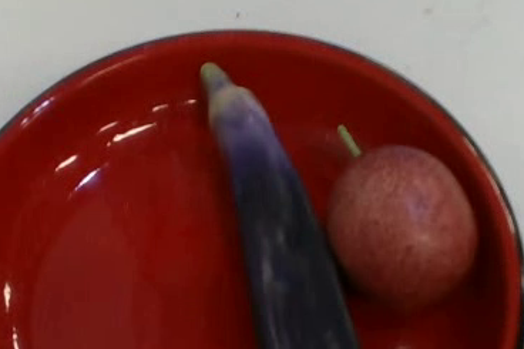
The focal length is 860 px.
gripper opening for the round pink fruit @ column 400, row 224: 2.2 in.
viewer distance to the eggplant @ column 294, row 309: 13.1 in.
